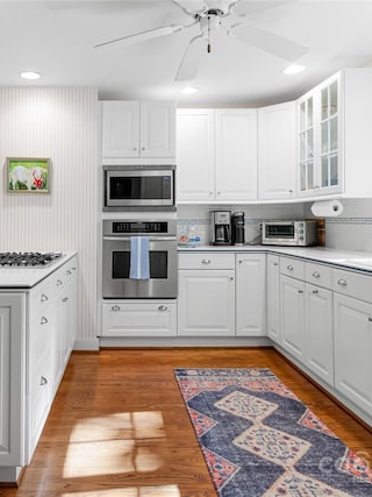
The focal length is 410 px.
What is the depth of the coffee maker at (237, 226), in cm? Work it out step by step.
Edge pixels: (238, 211), (238, 245)
Physical size ≈ 35.0 cm
Size in the image = 245 − 211 = 34 px
Depth = focal length × physical size / size in the image = 410 × 35.0 / 34 = 422.1 cm
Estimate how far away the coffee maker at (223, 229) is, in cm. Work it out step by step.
Edge pixels: (221, 210), (222, 245)
Physical size ≈ 36.5 cm
Size in the image = √((222 − 221)² + (245 − 210)²) = 35 px
Depth = focal length × physical size / size in the image = 410 × 36.5 / 35 = 427.6 cm
